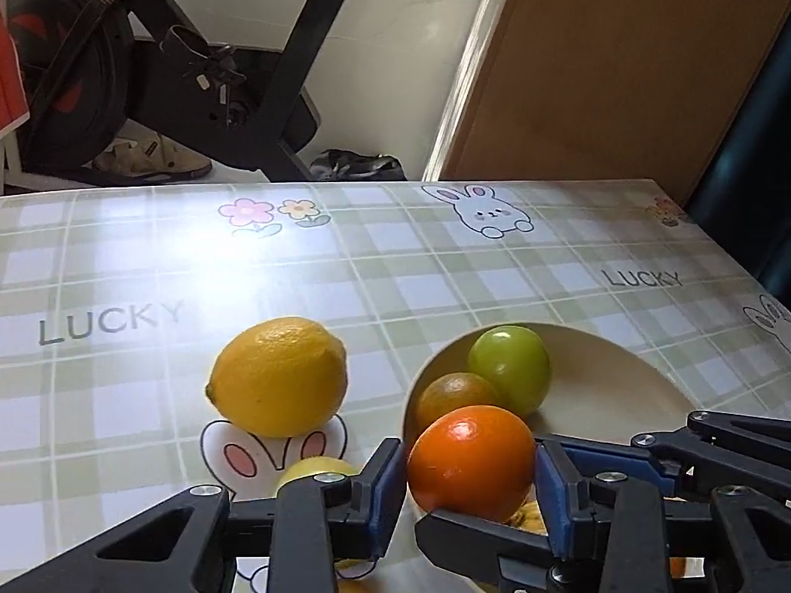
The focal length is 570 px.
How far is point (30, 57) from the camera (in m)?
0.758
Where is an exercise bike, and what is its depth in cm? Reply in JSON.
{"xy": [238, 105], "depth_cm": 89.3}
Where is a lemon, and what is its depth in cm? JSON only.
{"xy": [280, 377], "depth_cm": 22.5}
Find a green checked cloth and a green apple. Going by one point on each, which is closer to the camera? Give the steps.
Green checked cloth: at (50, 339), depth ~ 24.2 cm
Green apple: at (510, 357), depth ~ 28.3 cm
Comparison: 24.2 < 28.3
Closer: green checked cloth
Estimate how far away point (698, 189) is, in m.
0.673
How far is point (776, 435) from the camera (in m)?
0.163
